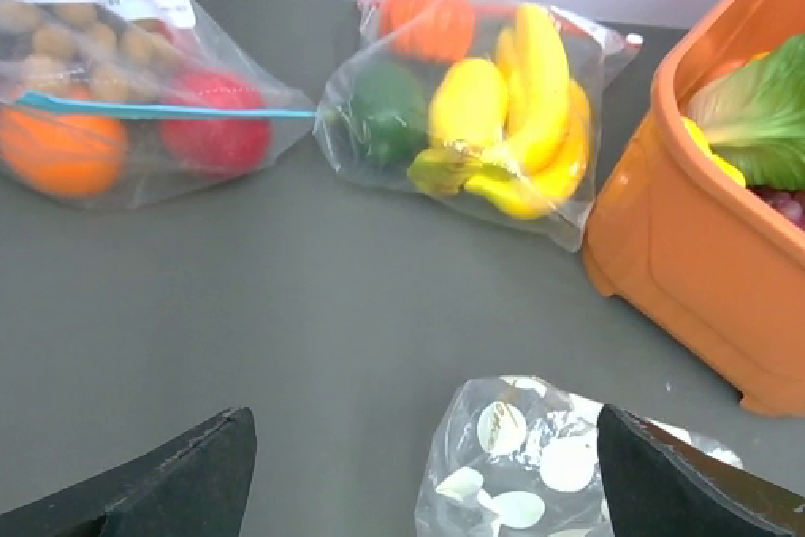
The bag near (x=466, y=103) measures 21 centimetres across.
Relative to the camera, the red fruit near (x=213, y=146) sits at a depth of 43 centimetres.
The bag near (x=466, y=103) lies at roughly 48 centimetres from the camera.
